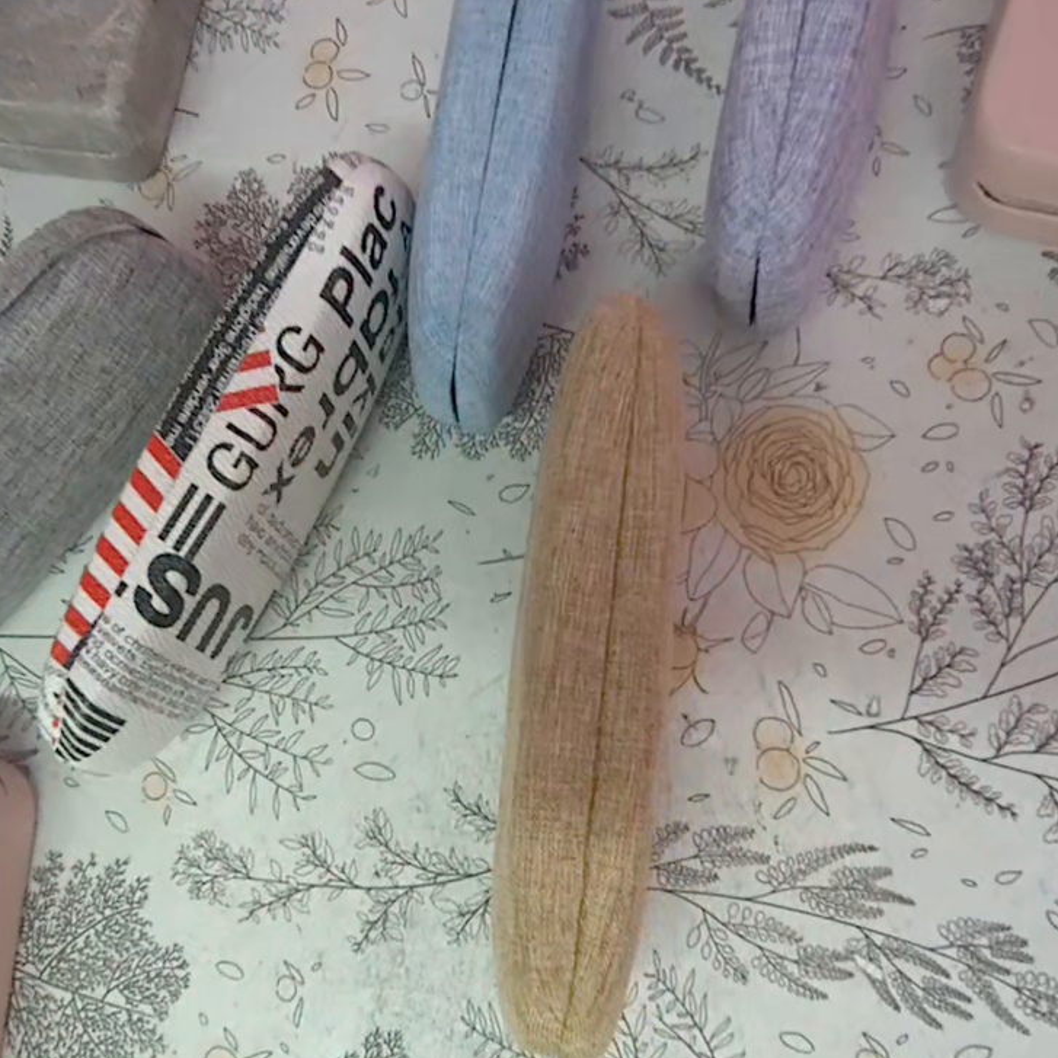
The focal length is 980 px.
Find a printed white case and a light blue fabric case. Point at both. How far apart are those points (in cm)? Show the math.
Printed white case: pixel (229, 457), depth ≈ 23.6 cm
Light blue fabric case: pixel (511, 76), depth ≈ 22.9 cm
Offset across the image ≈ 10.7 cm
Depth offset = 23.6 - 22.9 = 0.7 cm
Total distance = √(offset across the image² + depth offset²) = √(10.7² + 0.7²) = 10.7 cm
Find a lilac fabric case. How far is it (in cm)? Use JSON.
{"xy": [806, 45], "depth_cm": 22.3}
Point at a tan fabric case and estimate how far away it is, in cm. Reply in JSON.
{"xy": [593, 683], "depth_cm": 19.7}
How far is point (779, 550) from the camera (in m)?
0.269
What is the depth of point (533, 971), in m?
0.203
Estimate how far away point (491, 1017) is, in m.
0.254
